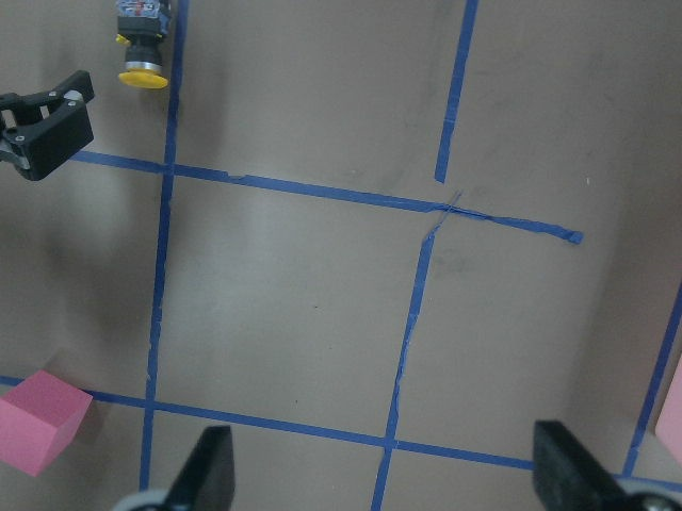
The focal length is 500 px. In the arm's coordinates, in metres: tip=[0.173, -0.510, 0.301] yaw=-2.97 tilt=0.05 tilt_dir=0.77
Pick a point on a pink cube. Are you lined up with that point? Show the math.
Pink cube: pixel (44, 410)
Spot straight below the gripper: (372, 275)
Offset right in the image ≈ -0.302 m
Offset up in the image ≈ -0.113 m
Image right, in the arm's axes = (cos(yaw), sin(yaw)) = (cos(-2.97), sin(-2.97)) = (-0.985, -0.171)
Image up, in the arm's axes = (-sin(yaw), cos(yaw)) = (0.171, -0.985)
Move = offset right × image right + offset up × image up = -0.302 × (-0.985, -0.171) + (-0.113) × (0.171, -0.985) = (0.278, 0.163) m
New position = tip + move = (0.173, -0.510) + (0.278, 0.163) = (0.451, -0.347) m
Distance to move = √(0.278² + 0.163²) = 0.322 m
Lined up (within 0.02 m)? 0.322 ≥ 0.02, so no
